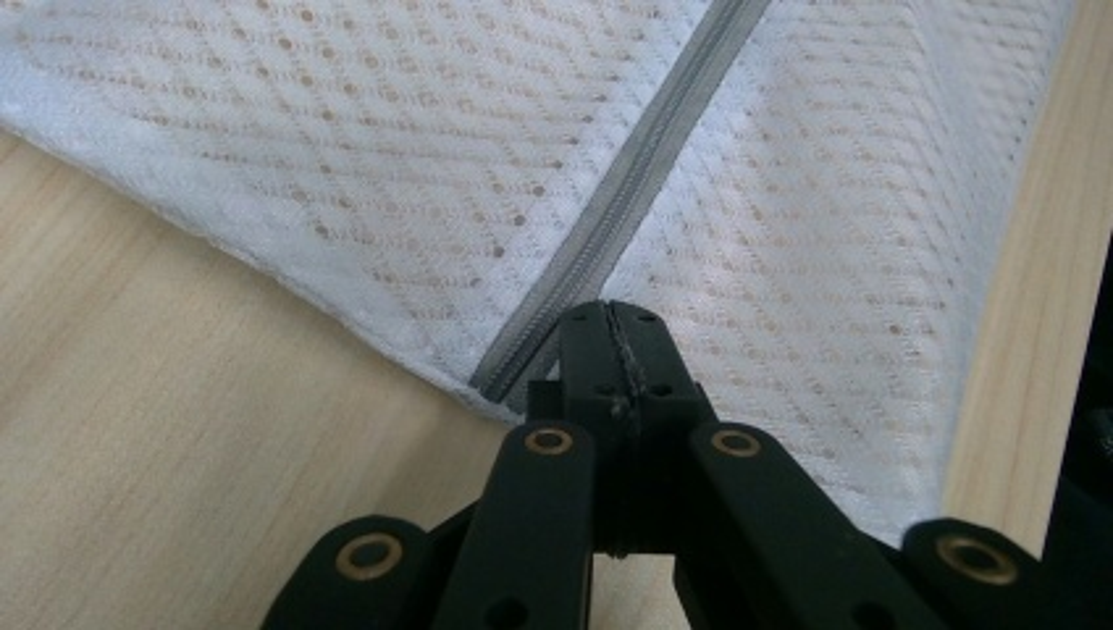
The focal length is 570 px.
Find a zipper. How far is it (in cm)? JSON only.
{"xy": [631, 185], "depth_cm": 12.4}
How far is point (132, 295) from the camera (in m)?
0.103
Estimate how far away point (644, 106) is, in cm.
13.0
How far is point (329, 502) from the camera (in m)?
0.101
